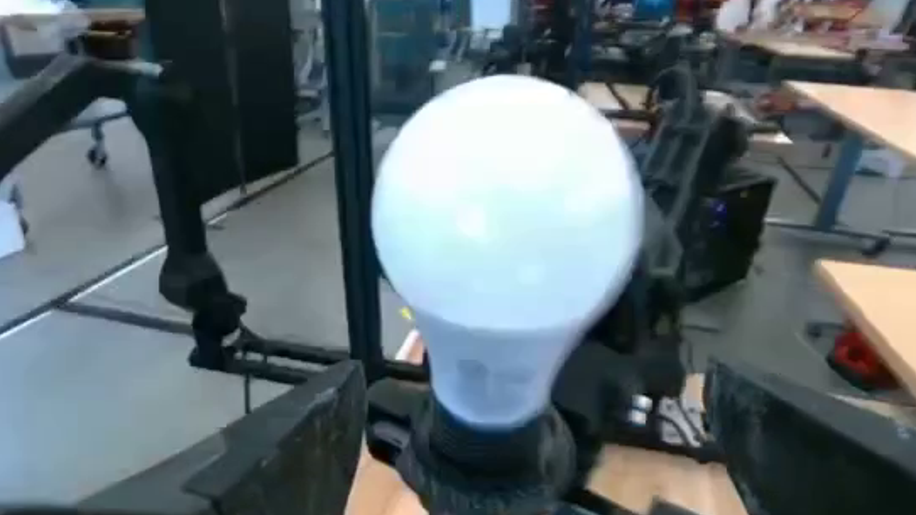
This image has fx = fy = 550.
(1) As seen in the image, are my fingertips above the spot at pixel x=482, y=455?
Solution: Yes
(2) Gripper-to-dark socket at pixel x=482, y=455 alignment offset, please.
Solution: Left: 0.010 m and down: 0.055 m
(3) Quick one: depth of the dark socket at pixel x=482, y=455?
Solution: 0.176 m
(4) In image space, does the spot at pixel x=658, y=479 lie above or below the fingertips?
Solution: Below
